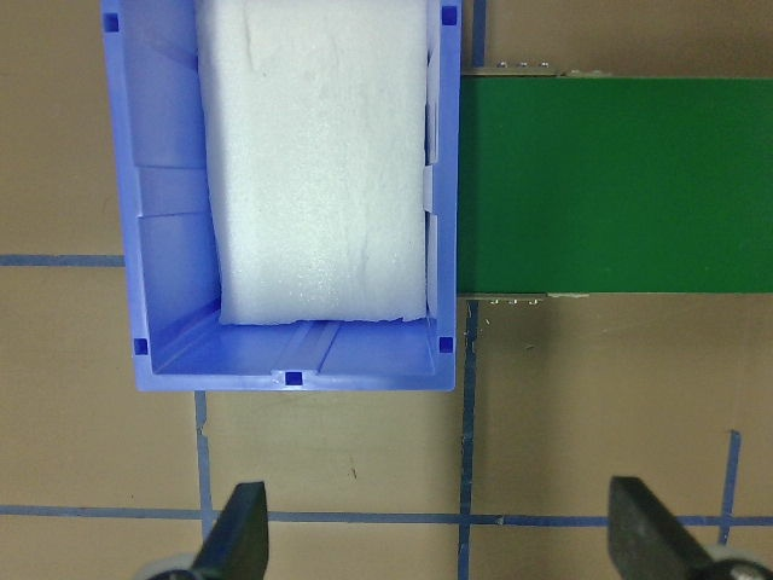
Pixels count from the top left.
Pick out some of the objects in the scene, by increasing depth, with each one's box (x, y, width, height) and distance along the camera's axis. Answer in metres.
blue plastic bin: [101, 0, 360, 390]; 0.376 m
green conveyor belt: [458, 77, 315, 217]; 0.384 m
white foam sheet: [197, 0, 231, 324]; 0.407 m

